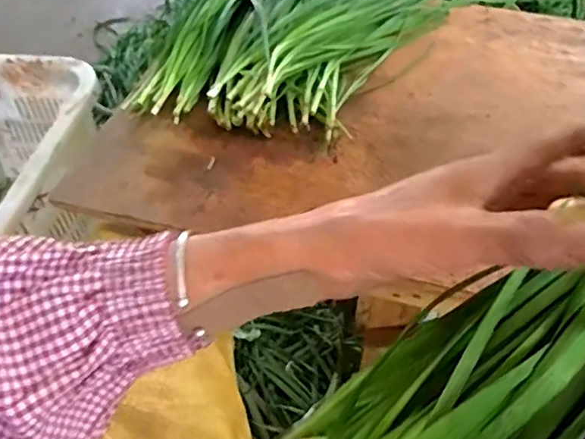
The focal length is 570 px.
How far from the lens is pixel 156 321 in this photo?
24.6 cm

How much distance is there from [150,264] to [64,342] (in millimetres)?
47

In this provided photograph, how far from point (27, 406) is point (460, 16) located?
2.167 feet

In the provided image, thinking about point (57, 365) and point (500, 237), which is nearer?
point (500, 237)

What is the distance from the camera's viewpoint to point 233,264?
0.782ft

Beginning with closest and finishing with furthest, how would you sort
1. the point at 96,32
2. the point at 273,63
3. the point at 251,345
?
the point at 273,63 → the point at 251,345 → the point at 96,32

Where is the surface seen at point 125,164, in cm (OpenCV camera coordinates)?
(-16.3, -5.3, 55.4)

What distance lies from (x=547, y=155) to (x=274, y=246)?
0.130m

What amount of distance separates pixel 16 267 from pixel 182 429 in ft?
0.692

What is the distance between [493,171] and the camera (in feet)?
0.792

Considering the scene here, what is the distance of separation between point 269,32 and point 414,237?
438 millimetres

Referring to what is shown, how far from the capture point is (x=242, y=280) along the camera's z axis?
0.240 m

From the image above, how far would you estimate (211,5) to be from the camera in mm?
639

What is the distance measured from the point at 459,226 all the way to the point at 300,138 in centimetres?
35.5

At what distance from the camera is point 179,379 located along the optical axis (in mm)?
429

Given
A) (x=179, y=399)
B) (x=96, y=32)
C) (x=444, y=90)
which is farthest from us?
(x=96, y=32)

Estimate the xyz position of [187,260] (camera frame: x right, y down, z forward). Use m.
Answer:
(-0.046, 0.018, 0.248)

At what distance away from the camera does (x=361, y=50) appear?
0.629 m

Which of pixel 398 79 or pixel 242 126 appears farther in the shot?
pixel 398 79

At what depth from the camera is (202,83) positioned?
0.594 m

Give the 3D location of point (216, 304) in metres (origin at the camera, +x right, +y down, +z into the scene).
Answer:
(-0.033, 0.037, 0.250)

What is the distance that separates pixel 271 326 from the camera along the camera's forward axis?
826 millimetres

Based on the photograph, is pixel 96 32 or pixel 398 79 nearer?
pixel 398 79
